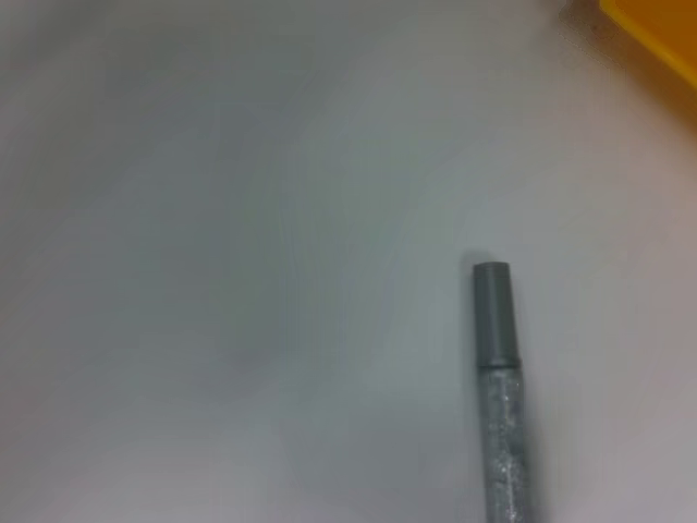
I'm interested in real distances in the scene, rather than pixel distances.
Based on this photo, what's the distance between point (x=569, y=92) and point (x=411, y=136)? Roughly is fine. Tell me briefly.
Answer:
The distance separating point (x=569, y=92) and point (x=411, y=136) is roughly 56 millimetres.
Point (x=318, y=303) and point (x=609, y=321): distance? Roughly is fine. Use a full sentence.
Answer:
Measured in 3D, the distance from point (x=318, y=303) to point (x=609, y=321) is 92 millimetres.
Estimate how far from the lens point (x=402, y=87) is. Roughly is fine. Tell me briefly.
Answer:
The z-distance from the camera to point (x=402, y=87) is 230 millimetres.
